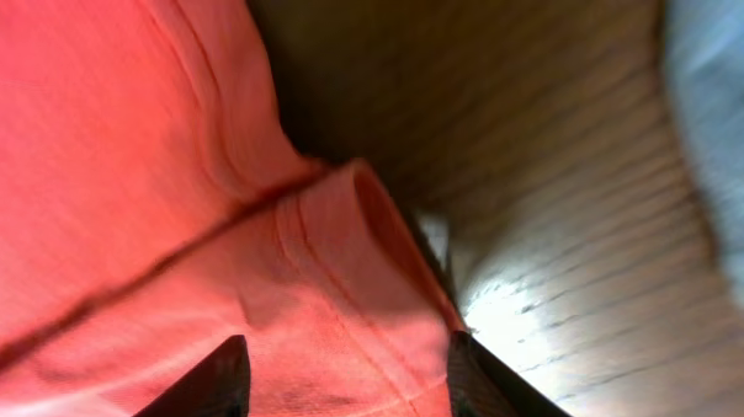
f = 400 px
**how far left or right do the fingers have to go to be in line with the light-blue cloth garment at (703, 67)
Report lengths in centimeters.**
5.7 centimeters to the right.

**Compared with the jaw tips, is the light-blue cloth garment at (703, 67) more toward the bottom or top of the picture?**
Top.

